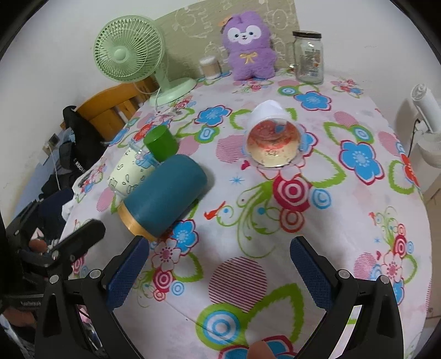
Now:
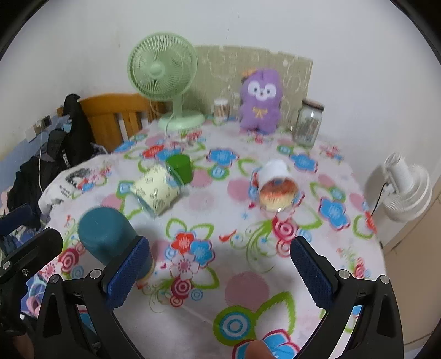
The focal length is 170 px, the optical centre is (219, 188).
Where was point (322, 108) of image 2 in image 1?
[318, 36]
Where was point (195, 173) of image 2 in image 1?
[181, 142]
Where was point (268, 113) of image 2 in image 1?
[258, 55]
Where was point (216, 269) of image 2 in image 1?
[199, 256]
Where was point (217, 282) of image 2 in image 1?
[201, 272]
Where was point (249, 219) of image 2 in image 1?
[241, 184]
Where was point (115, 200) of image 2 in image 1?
[110, 192]
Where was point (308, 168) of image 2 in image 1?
[319, 106]
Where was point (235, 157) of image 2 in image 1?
[227, 112]
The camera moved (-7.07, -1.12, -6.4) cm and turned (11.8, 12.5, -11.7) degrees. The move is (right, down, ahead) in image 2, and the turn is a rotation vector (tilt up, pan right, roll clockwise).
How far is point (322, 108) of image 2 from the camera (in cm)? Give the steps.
Same point in image 1: (318, 36)
Lens distortion: too large to triangulate
Depth ≈ 37.8 cm
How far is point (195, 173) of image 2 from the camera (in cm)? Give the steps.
Same point in image 1: (181, 142)
Lens distortion: small
Corrected for the turn = (181, 142) rotated by (-11.8, -12.5, 11.7) degrees = (149, 165)
Shift in x = 149 - 195 = -46 px
Pixels from centre = 149 - 219 = -70 px
Depth = (focal length · move right - pixels from centre · move ahead) / shift = (170 · (-7.07) - (-70) · (-6.4)) / (-46) = (-1201.9 - 448) / (-46) = -1649.9 / (-46) = 35.9 cm
